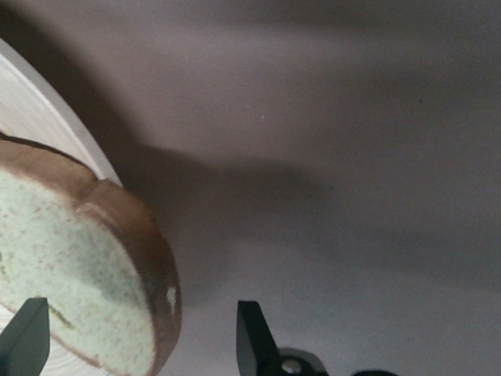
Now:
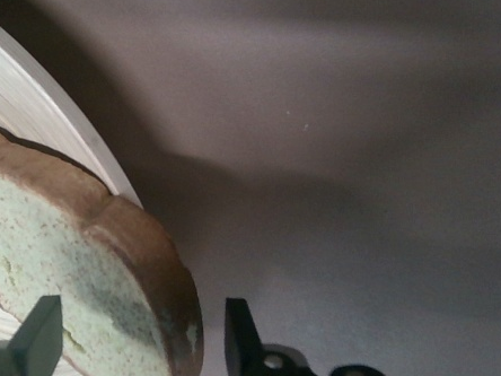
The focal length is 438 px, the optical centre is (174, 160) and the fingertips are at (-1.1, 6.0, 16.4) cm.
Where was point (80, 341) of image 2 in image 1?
[70, 318]
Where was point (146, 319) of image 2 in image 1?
[131, 283]
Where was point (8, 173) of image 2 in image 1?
[4, 164]
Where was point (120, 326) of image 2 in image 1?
[107, 295]
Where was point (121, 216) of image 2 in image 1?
[108, 194]
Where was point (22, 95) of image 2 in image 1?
[15, 95]
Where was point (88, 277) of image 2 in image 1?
[79, 252]
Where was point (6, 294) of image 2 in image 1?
out of view
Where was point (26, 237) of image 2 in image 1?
[19, 223]
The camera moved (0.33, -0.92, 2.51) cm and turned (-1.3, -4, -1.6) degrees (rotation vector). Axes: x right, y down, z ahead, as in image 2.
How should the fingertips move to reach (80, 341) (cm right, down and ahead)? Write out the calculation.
Match in image 1: (70, 318)
Lens distortion: small
Without the rotation = (70, 318) rotated by (1.3, 4, 1.6) degrees = (98, 302)
Shift in y = 302 - 341 = -39 px
Pixels from centre = 302 - 160 = 142 px
Depth = (focal length · move down - pixels from centre · move ahead) / shift = (438 · (-0.92) - 142 · 2.51) / (-39) = (-402.96 - 356.42) / (-39) = -759.38 / (-39) = 19.5 cm
Right of the camera = (x - centre x) · depth / focal length = (80 - 174) · 19.5 / 438 = -4.2 cm
Down from the camera = (y - centre y) · depth / focal length = (341 - 160) · 19.5 / 438 = 8.1 cm
Offset = (right, down, depth) - fingertips = (-4.2, 8.1, 19.5) - (-1.1, 6.0, 16.4) = (-3.1, 2.1, 3.1) cm
Between the fingers? no
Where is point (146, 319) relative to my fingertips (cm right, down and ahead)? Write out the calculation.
Match in image 1: (131, 283)
Lens distortion: small
Without the rotation = (131, 283) rotated by (1.3, 4, 1.6) degrees = (159, 271)
Shift in y = 271 - 319 = -48 px
Pixels from centre = 271 - 160 = 111 px
Depth = (focal length · move down - pixels from centre · move ahead) / shift = (438 · (-0.92) - 111 · 2.51) / (-48) = (-402.96 - 278.61) / (-48) = -681.57 / (-48) = 14.2 cm
Right of the camera = (x - centre x) · depth / focal length = (146 - 174) · 14.2 / 438 = -0.9 cm
Down from the camera = (y - centre y) · depth / focal length = (319 - 160) · 14.2 / 438 = 5.2 cm
Offset = (right, down, depth) - fingertips = (-0.9, 5.2, 14.2) - (-1.1, 6.0, 16.4) = (0.2, -0.8, -2.2) cm
Between the fingers? maybe
